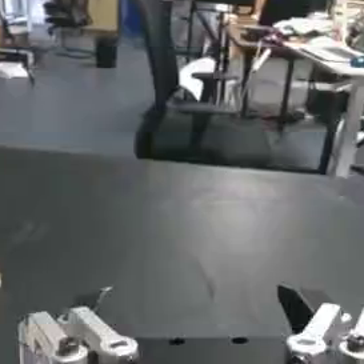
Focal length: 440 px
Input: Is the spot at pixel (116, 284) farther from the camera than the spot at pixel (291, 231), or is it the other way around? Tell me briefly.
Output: The spot at pixel (291, 231) is the farther one.
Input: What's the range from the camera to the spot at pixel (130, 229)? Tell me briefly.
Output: About 18.3 inches from the camera.
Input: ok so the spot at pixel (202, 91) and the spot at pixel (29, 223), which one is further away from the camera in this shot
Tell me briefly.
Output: The spot at pixel (202, 91) lies farther out.
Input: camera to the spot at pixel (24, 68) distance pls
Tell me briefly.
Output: Approximately 176.6 inches.
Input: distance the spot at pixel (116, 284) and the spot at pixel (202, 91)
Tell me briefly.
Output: Roughly 63.2 inches.
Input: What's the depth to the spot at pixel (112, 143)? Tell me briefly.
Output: It's roughly 119.7 inches from the lens.
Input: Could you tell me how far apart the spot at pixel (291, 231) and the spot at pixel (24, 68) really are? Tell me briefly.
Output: Close to 178.5 inches.
